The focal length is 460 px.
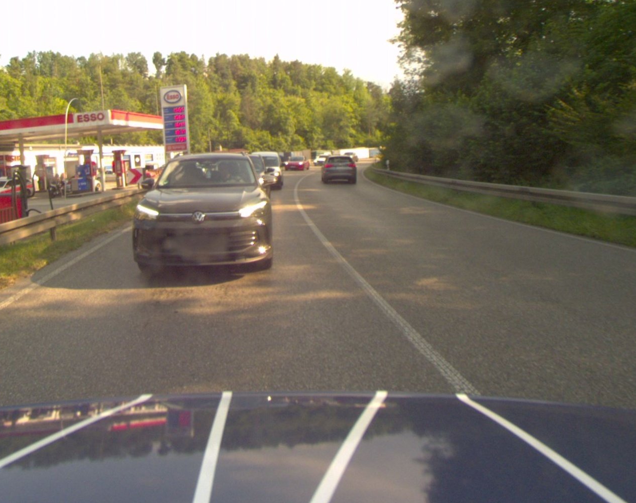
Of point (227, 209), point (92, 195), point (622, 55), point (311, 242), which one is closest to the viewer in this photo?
point (227, 209)

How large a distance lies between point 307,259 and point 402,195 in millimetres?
12249

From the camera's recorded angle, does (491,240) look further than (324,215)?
No

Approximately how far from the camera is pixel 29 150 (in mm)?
38390

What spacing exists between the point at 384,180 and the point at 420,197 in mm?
9684

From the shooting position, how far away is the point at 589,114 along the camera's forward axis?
1617 cm

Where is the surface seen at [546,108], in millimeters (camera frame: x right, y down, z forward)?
(6831, -4489, 15117)

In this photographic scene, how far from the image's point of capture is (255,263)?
18.2 ft

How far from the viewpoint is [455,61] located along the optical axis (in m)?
27.1

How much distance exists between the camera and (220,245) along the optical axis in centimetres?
536

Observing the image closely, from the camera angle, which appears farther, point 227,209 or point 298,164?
point 298,164

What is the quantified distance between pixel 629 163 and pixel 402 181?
1147 centimetres

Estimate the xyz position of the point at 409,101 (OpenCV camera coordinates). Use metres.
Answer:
(5.92, -10.06, 31.09)

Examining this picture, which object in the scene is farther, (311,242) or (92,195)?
(92,195)

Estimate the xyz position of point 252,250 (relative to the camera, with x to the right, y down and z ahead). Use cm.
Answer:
(-83, -1, 561)

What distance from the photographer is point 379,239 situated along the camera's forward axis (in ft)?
30.7

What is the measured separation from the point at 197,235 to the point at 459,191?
11445mm

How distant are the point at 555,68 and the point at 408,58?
32287 millimetres

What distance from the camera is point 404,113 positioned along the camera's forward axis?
102 ft

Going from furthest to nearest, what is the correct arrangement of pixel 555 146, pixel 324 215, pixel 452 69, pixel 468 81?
pixel 452 69, pixel 468 81, pixel 555 146, pixel 324 215

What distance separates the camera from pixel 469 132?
55.7 ft

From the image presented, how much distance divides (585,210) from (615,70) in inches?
369

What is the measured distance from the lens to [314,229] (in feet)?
33.9
